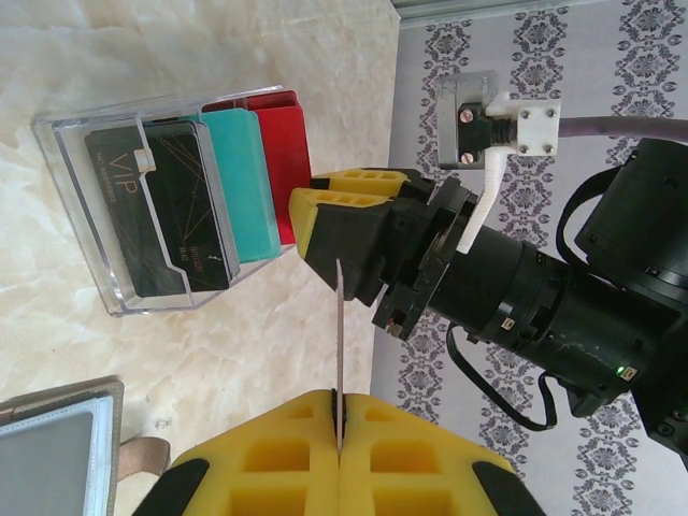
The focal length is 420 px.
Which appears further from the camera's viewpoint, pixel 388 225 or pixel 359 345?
pixel 359 345

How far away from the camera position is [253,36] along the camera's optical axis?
0.33 meters

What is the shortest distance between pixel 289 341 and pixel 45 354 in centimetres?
24.2

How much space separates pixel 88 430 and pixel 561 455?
0.62 meters

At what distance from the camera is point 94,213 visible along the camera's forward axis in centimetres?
21.9

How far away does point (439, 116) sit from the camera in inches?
7.30

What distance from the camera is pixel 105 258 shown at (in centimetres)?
22.7

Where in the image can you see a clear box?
[75,188]

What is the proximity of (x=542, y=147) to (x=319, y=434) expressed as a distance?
6.30 inches

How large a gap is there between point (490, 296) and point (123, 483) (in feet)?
0.78

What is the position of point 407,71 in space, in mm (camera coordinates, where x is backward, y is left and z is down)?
(-692, -117, -313)

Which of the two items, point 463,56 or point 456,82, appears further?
point 463,56

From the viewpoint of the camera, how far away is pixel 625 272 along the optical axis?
7.46 inches

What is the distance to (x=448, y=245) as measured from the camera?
195 mm

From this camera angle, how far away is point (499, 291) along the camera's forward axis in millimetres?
211

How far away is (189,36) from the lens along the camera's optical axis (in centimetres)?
26.8

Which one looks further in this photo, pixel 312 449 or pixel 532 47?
pixel 532 47

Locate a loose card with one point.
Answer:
(339, 333)

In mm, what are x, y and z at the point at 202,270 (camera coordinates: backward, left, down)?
(-224, 71, 5)
